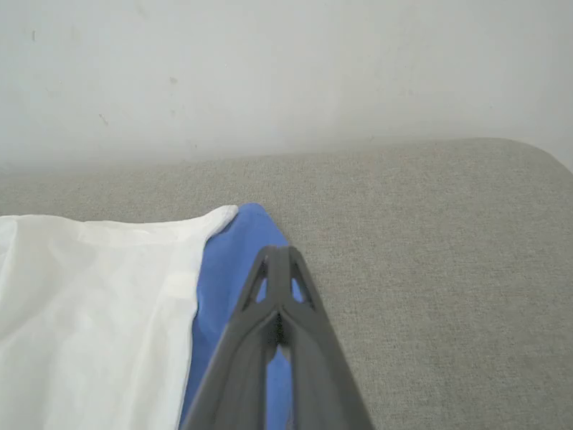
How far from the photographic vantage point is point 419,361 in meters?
0.239

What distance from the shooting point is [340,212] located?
1.095 feet

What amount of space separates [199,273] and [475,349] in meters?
0.197

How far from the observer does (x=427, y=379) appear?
23.2 cm

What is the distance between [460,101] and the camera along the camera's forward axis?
0.489 m

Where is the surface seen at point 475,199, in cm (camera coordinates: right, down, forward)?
(17.7, -1.4, 33.5)

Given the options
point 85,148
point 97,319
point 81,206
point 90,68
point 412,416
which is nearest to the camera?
point 412,416

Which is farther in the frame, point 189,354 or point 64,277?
point 64,277

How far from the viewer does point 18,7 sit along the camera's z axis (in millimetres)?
387

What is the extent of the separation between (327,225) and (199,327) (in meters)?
0.144

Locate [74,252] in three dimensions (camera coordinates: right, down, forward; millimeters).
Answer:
(-188, 33, 308)

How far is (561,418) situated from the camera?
0.213m

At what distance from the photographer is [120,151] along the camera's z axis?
0.560 m

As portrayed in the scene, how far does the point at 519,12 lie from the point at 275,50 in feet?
0.927

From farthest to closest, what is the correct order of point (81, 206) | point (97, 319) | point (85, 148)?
point (85, 148) > point (81, 206) > point (97, 319)

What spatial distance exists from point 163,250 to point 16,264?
11.0 centimetres

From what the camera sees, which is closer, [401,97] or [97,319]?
[97,319]

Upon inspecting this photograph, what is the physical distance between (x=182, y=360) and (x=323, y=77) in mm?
377

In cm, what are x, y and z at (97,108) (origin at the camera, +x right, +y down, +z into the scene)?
(-27.1, -15.2, 49.5)

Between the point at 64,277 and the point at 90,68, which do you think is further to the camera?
the point at 90,68

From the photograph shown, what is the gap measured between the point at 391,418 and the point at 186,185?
0.947ft

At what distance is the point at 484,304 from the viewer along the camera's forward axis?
26.3 centimetres

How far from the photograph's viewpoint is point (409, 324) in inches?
10.09
